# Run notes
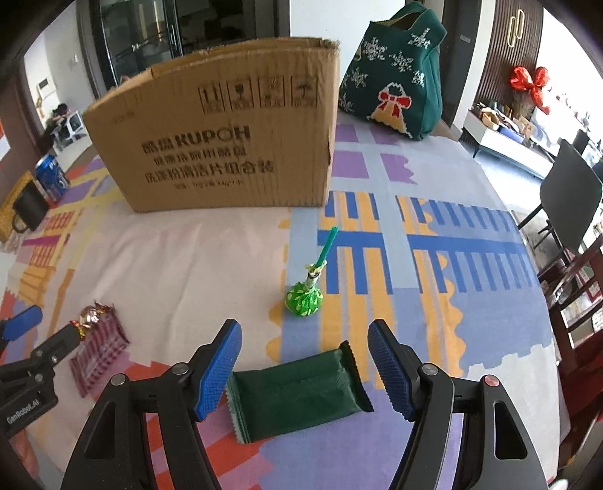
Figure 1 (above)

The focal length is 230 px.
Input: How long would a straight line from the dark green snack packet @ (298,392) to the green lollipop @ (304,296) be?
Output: It's about 63 mm.
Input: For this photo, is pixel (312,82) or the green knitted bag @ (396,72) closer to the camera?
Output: Pixel (312,82) is closer to the camera.
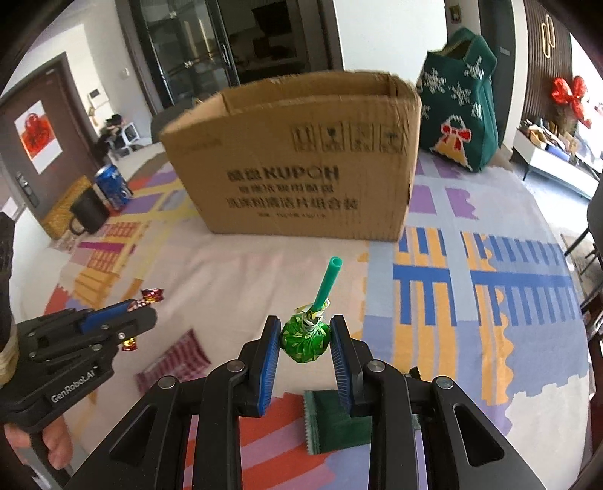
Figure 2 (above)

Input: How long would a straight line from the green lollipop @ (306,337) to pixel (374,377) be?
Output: I get 38 mm.
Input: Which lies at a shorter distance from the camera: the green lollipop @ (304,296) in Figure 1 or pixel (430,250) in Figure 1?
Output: The closer one is the green lollipop @ (304,296) in Figure 1.
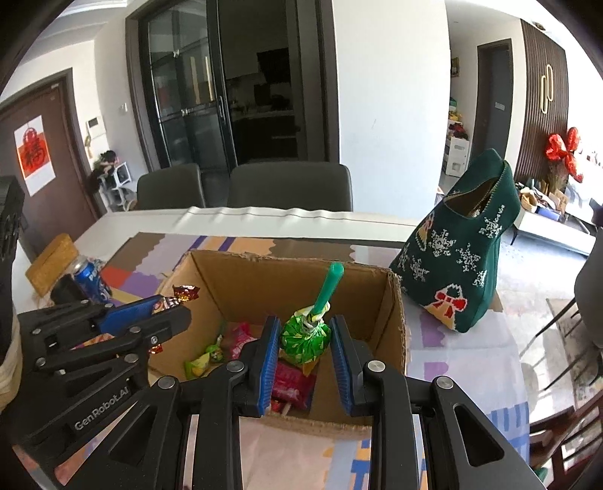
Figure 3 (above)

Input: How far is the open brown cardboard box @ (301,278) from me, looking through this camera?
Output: 240 mm.
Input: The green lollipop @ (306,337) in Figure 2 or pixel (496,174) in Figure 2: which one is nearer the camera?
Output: The green lollipop @ (306,337) in Figure 2 is the nearer one.
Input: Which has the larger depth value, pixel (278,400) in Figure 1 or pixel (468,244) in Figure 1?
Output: Pixel (468,244) in Figure 1 is farther.
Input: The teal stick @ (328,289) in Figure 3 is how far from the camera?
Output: 93 mm from the camera.
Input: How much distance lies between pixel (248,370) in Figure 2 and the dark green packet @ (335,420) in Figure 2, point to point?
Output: Roughly 105 mm.
